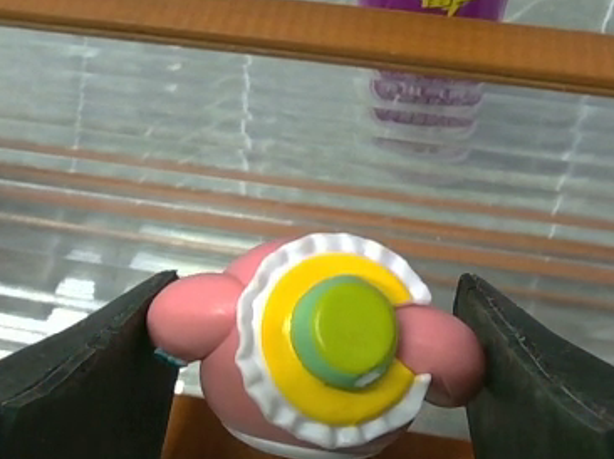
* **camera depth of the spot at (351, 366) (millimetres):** 98
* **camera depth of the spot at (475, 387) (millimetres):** 114
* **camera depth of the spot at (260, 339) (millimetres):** 105
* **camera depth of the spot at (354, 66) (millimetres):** 198
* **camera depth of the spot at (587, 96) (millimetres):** 187
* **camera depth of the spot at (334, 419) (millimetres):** 101
